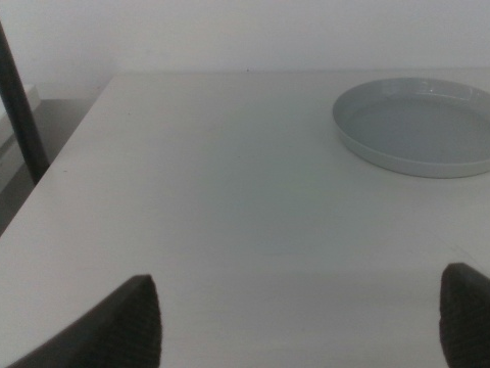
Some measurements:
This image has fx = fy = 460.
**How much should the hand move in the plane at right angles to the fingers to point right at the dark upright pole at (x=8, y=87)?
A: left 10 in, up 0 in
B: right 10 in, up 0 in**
A

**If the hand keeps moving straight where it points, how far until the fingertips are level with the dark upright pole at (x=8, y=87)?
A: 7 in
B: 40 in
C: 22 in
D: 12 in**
D

